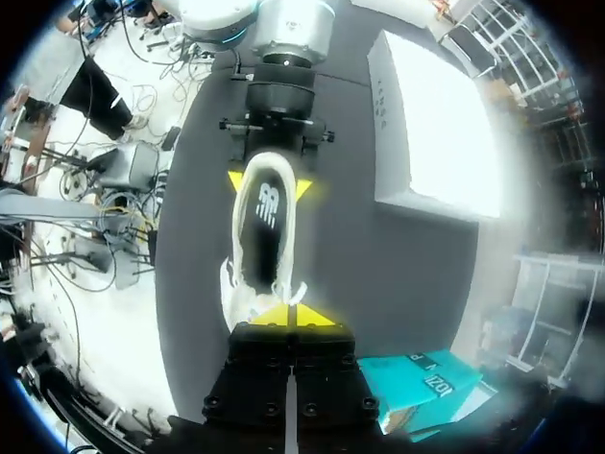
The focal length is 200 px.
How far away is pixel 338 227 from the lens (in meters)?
0.33

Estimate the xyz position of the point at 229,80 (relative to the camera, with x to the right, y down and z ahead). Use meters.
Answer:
(-0.146, -0.300, 0.314)

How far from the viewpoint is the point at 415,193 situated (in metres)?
0.24

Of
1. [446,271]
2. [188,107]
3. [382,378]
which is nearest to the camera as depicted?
[382,378]

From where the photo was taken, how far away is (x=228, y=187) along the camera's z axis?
31.2cm

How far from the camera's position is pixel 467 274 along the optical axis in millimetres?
371

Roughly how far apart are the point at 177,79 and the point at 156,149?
70.7 cm

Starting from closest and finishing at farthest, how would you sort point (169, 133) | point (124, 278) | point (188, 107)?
point (124, 278), point (169, 133), point (188, 107)

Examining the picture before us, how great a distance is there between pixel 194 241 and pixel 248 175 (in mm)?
166

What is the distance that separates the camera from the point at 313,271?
326 millimetres

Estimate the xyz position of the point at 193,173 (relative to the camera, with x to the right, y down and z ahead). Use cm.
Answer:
(-18.7, -9.3, 30.5)

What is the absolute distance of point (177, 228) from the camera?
0.30 meters

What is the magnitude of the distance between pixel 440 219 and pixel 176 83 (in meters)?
1.72

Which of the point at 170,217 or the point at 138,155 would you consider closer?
the point at 170,217

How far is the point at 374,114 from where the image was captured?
34.1cm

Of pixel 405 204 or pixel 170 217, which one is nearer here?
pixel 170 217

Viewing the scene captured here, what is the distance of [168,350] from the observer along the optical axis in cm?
29.2

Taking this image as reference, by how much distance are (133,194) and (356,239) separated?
1.12 m

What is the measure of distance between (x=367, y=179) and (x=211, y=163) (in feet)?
0.89

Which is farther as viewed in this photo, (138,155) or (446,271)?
(138,155)

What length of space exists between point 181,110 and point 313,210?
1.29 meters

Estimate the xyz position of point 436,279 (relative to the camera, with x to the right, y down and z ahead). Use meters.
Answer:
(0.289, 0.112, 0.357)

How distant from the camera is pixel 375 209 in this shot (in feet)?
1.11
